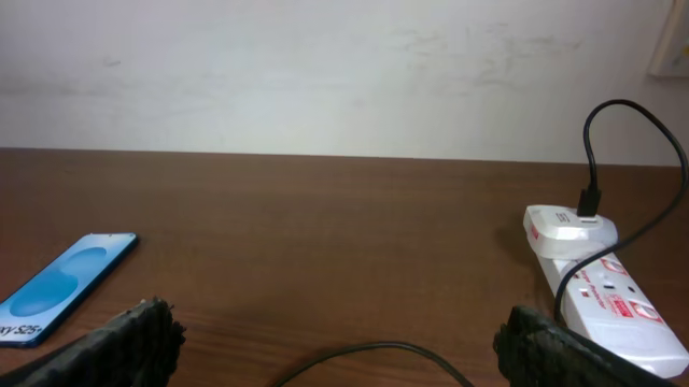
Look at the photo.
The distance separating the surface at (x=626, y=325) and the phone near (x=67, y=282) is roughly 51 cm.
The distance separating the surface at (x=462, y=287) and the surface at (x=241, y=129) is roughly 49 cm.
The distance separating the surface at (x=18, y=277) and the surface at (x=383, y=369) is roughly 41 cm.
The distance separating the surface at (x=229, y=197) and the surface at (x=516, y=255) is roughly 39 cm.
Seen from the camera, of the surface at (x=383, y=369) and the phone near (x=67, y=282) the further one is the phone near (x=67, y=282).
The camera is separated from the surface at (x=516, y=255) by 38 cm.
